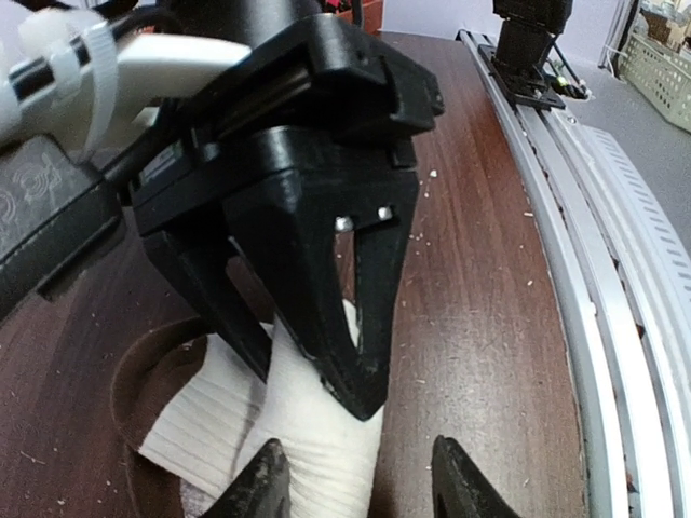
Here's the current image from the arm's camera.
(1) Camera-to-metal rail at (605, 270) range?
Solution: Approx. 19 cm.
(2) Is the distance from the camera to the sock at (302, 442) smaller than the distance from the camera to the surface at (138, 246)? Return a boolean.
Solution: True
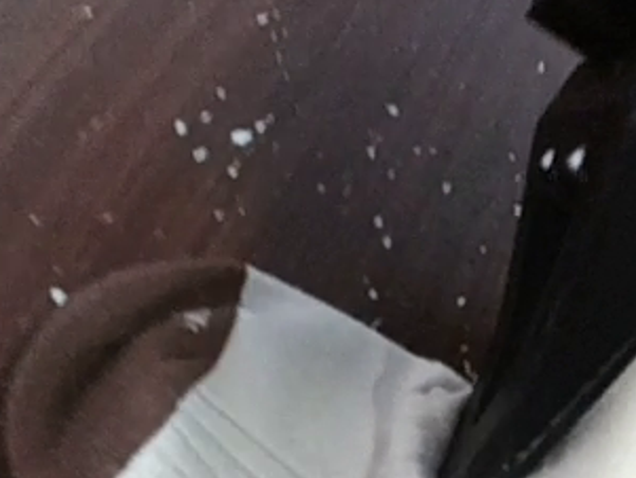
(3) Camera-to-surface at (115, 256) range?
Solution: Approx. 15 cm.
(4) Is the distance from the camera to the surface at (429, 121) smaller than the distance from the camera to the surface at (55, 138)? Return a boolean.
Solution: False
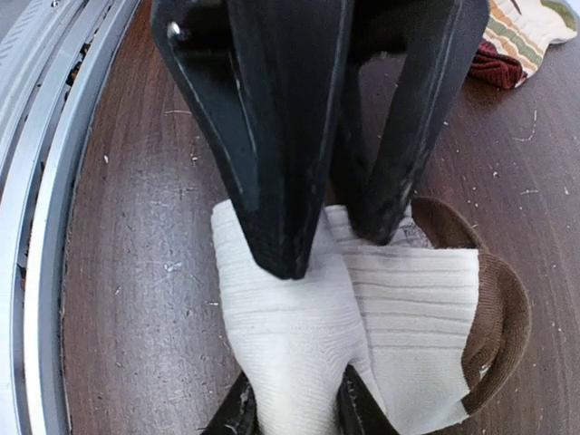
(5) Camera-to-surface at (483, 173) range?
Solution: Approx. 14 cm.
